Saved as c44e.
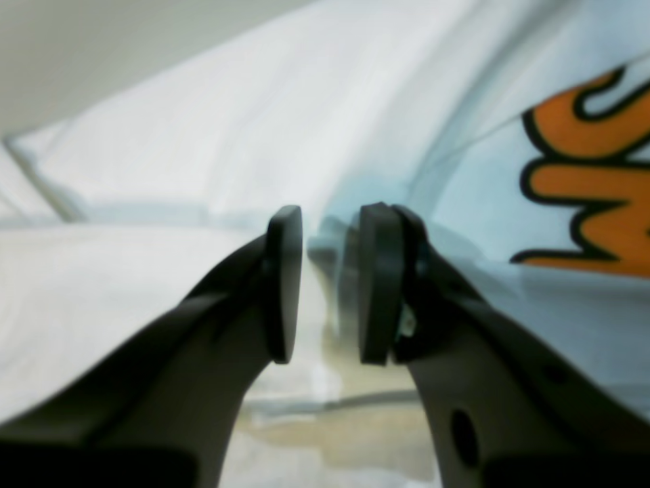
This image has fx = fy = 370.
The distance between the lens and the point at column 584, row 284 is 117 millimetres.
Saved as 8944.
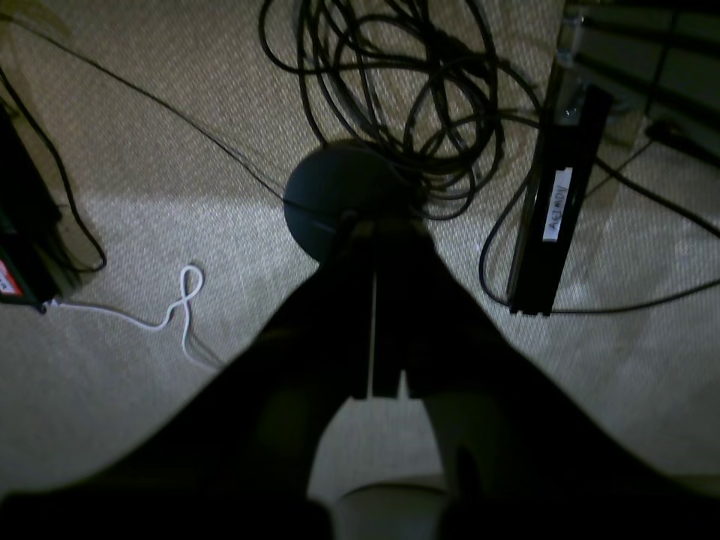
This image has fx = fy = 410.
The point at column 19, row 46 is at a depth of 284 millimetres.
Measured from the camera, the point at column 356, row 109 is 267 millimetres away.
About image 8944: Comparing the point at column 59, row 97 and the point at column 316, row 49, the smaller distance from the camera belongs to the point at column 316, row 49.
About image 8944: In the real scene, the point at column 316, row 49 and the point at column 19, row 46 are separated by 201 millimetres, point to point.
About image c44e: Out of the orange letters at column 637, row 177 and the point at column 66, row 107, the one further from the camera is the point at column 66, row 107.
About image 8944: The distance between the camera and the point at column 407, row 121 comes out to 266 millimetres.
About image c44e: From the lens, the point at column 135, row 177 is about 161 millimetres away.
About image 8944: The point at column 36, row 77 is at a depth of 293 millimetres.
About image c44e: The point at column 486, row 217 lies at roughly 125 millimetres from the camera.
